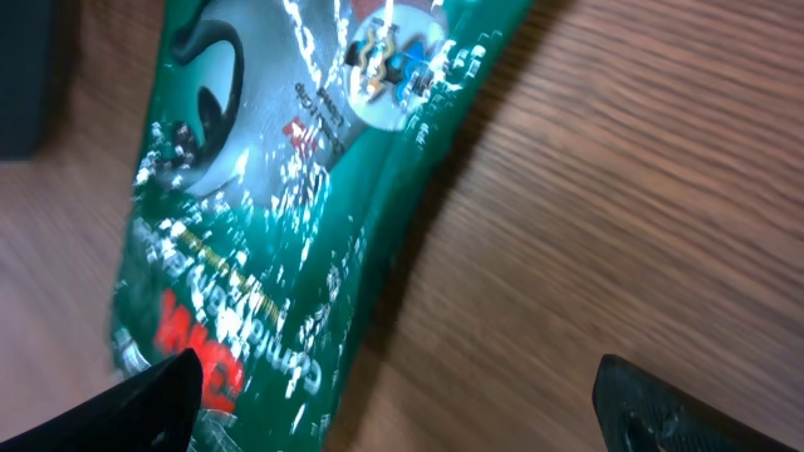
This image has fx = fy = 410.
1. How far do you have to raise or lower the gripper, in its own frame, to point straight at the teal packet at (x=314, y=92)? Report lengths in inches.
up 2.2
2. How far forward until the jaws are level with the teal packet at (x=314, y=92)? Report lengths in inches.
2.1
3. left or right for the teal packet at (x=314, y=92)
left
